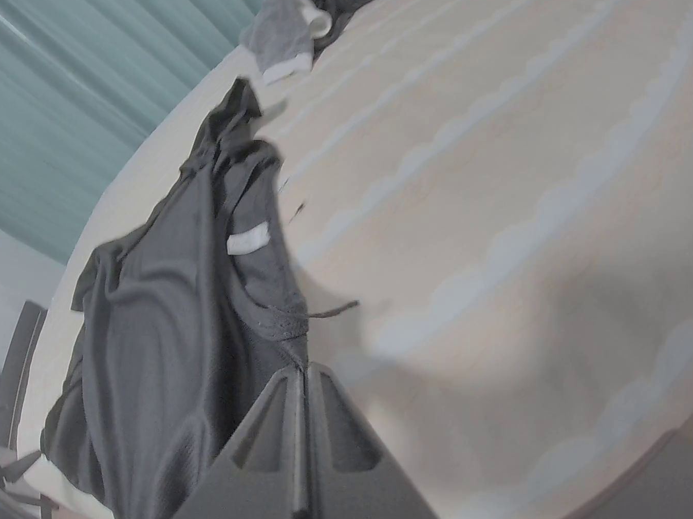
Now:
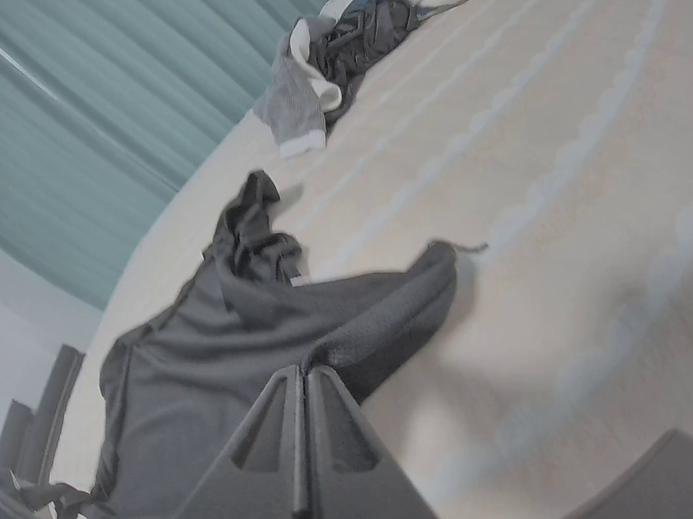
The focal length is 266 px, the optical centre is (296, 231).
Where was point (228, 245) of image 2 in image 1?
[209, 156]
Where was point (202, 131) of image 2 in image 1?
[179, 78]
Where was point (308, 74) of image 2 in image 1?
[300, 3]
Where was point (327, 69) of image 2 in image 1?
[318, 2]
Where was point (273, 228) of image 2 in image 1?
[255, 136]
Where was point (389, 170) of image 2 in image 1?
[374, 77]
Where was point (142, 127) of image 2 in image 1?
[115, 71]
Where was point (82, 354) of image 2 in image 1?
[45, 310]
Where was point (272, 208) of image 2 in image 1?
[254, 122]
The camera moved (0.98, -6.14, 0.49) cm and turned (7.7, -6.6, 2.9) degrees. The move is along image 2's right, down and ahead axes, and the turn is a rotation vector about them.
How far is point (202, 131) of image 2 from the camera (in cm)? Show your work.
Match in image 1: (179, 78)
Lens distortion: too large to triangulate
Depth by eye: about 154.1 cm
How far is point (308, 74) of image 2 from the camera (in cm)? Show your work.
Match in image 1: (300, 3)
Lens distortion: too large to triangulate
Depth by eye: about 34.0 cm
